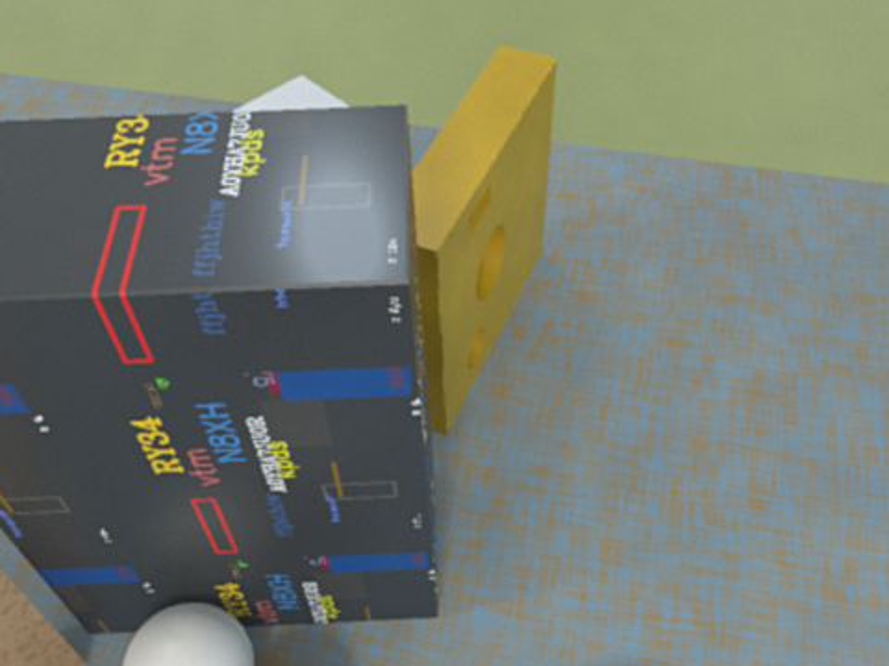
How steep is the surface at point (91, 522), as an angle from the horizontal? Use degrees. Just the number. 90
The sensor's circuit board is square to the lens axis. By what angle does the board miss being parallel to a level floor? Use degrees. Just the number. 41
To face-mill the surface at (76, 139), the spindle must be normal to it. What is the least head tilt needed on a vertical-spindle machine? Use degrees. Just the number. 0
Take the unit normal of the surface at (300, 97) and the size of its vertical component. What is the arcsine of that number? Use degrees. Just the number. 90
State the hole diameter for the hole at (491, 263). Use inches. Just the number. 1.3
